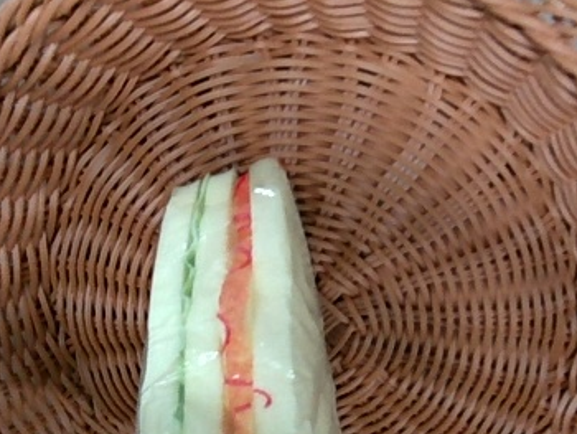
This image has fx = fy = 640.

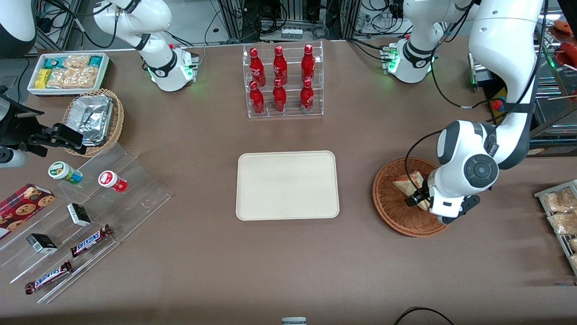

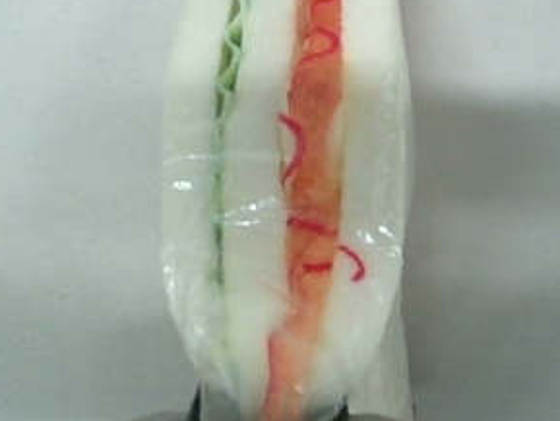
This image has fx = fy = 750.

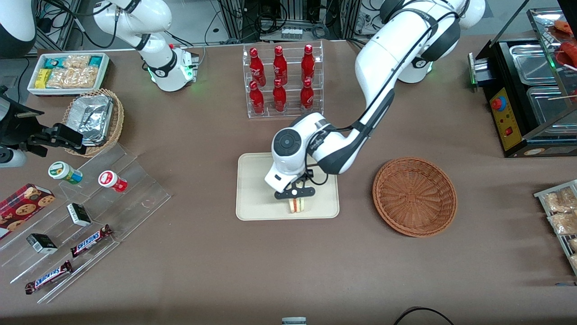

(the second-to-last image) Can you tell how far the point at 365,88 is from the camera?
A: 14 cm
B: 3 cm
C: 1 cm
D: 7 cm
A
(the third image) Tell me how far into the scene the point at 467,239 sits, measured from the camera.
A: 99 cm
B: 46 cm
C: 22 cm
C
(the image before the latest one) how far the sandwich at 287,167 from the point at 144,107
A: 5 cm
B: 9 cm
B
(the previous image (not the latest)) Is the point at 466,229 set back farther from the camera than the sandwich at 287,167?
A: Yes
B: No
A
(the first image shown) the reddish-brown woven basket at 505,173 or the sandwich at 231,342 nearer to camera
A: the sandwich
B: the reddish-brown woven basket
A
